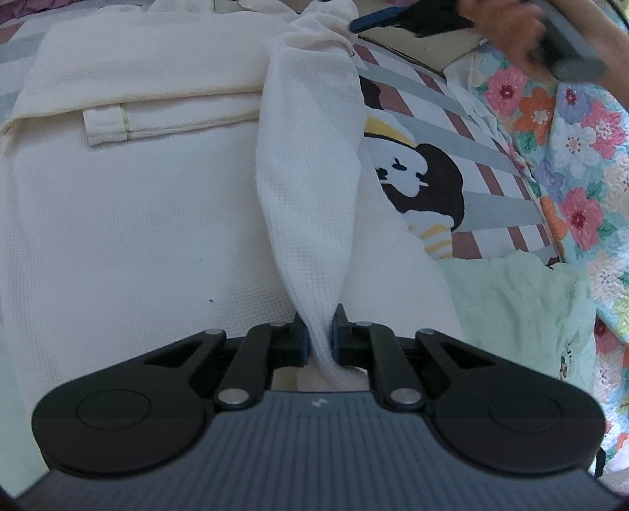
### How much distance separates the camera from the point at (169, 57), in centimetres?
18.7

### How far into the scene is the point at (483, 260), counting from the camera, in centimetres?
32.5

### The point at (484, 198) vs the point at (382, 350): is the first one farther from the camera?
Yes.

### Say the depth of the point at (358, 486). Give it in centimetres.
3.6

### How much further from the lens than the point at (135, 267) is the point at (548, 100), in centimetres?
39.3

